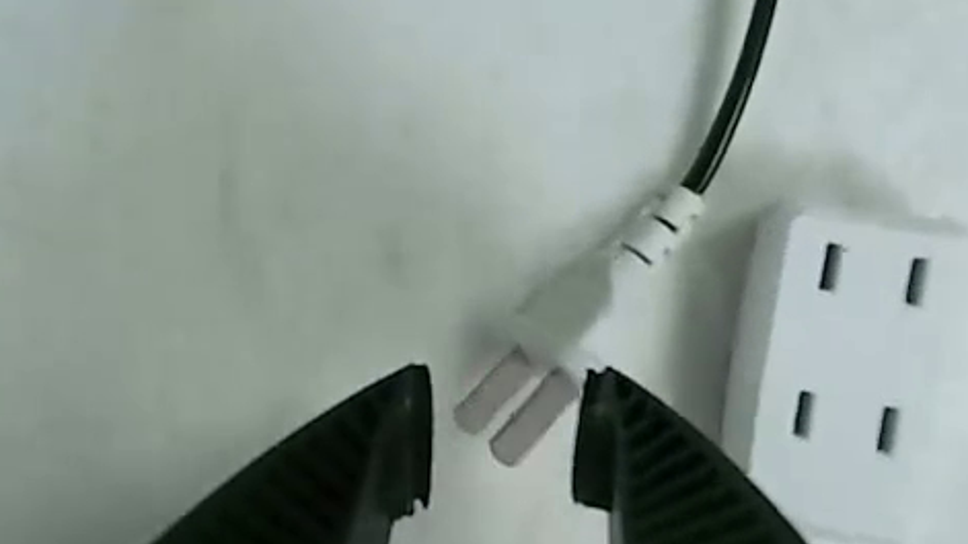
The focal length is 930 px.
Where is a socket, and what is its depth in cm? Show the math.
Location: (841, 378)
Edge pixels: (732, 347), (927, 390)
Size in pixels = sqrt((927 - 732)^2 + (390 - 347)^2) = 200 px
Actual size ≈ 2.9 cm
Distance from the camera = focal length * actual size / size in pixels = 930 * 2.9 / 200 = 13.5 cm
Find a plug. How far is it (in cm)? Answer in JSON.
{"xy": [574, 304], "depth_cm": 16.4}
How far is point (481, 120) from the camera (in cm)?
16.7
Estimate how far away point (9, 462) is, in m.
0.184
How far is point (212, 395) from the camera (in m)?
0.178
